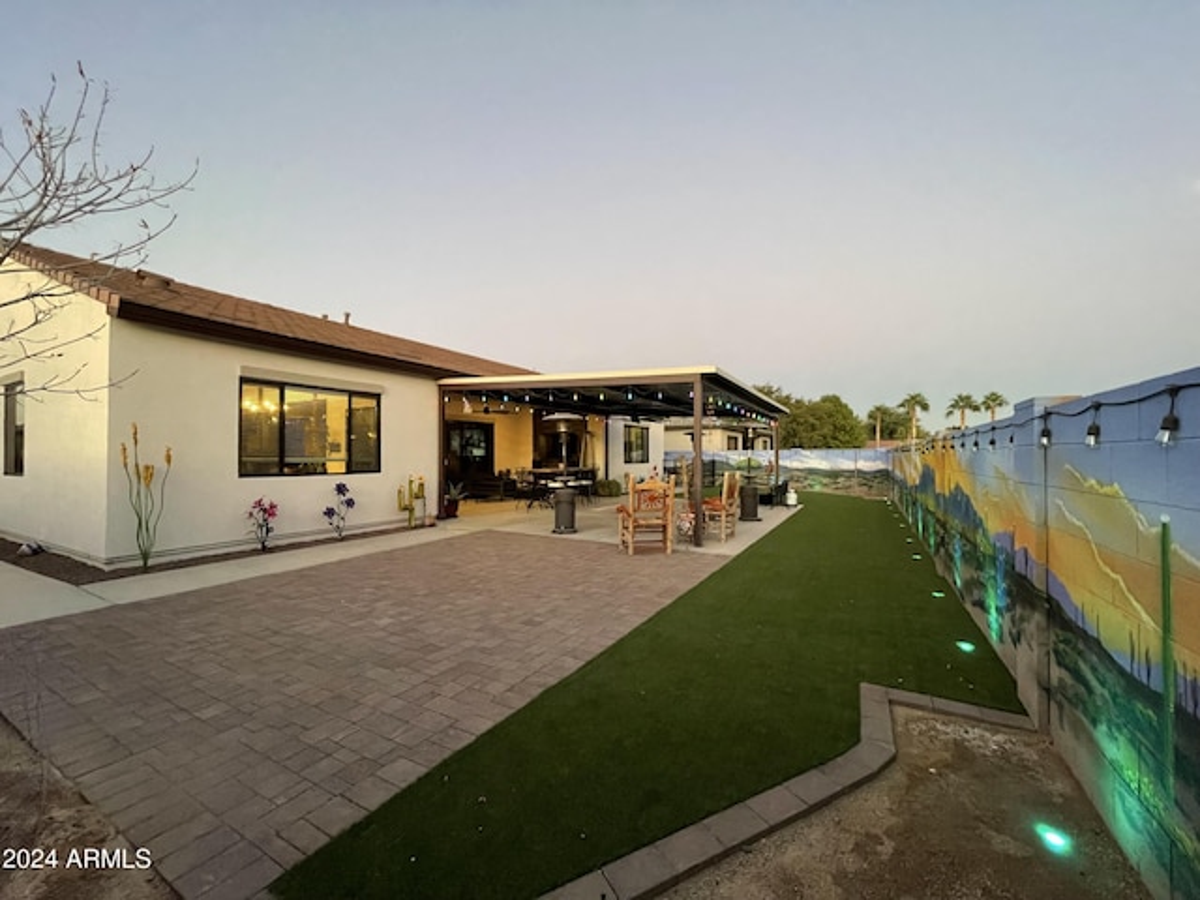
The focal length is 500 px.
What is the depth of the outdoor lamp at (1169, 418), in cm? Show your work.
Endpoints: (1176, 389), (1161, 445)
True span ≈ 19.3 cm
Span in the image = sqrt((1176 - 1161)^2 + (445 - 389)^2) = 58 px
Distance = focal length * true span / span in the image = 500 * 19.3 / 58 = 166.4 cm
